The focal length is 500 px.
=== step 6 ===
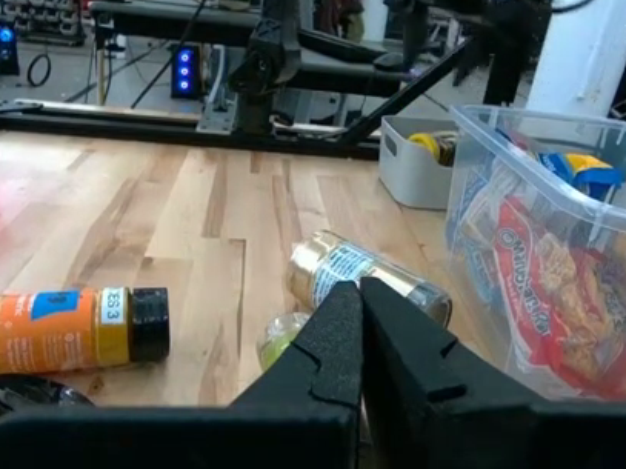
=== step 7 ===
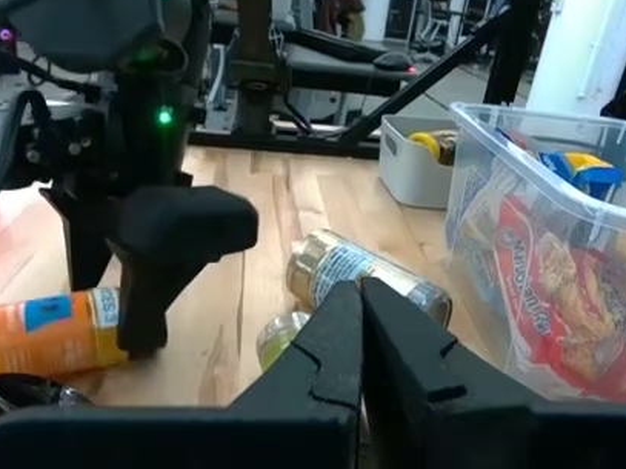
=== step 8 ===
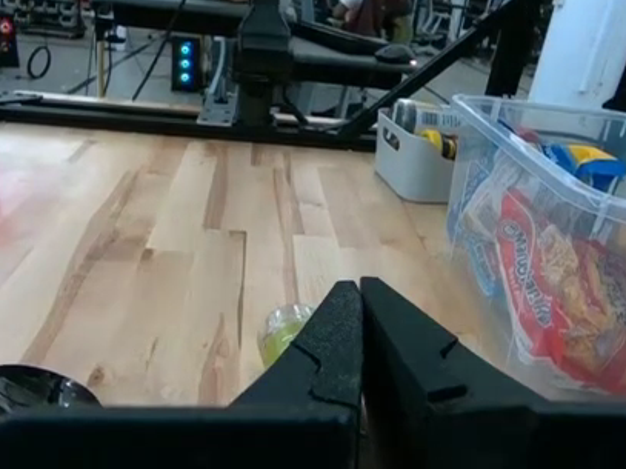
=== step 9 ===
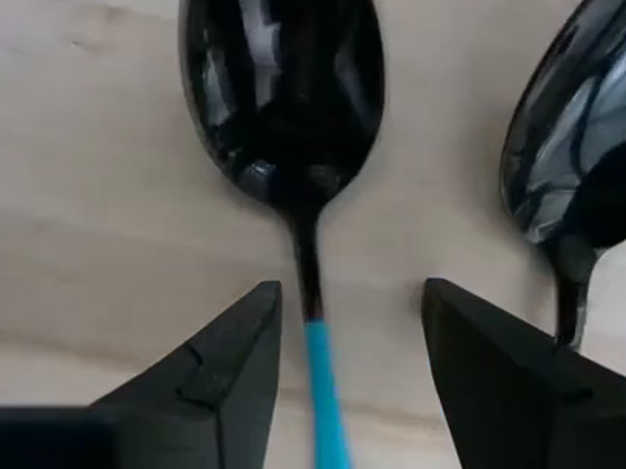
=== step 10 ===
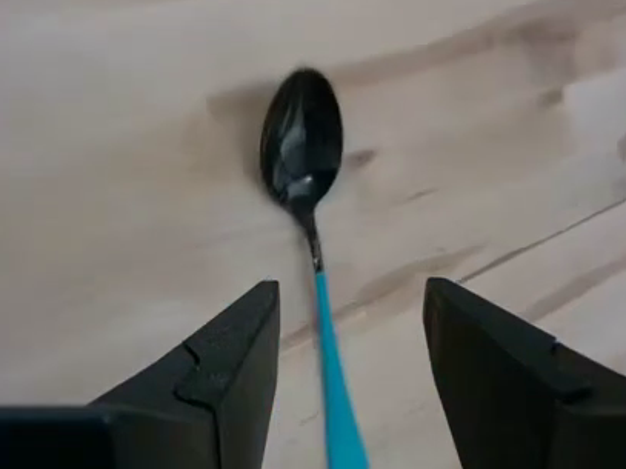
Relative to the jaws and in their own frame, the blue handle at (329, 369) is 0.000 meters left, 0.098 meters down and 0.103 meters forward.
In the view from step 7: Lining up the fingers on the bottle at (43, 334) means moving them 0.158 meters left and 0.103 meters down.
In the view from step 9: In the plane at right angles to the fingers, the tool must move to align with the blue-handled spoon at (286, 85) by 0.014 meters left and 0.047 meters up.
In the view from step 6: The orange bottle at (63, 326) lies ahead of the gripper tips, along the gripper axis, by 0.143 meters.
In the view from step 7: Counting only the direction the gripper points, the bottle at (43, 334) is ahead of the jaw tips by 0.139 meters.
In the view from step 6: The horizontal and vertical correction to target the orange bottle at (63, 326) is 0.149 meters left and 0.100 meters down.
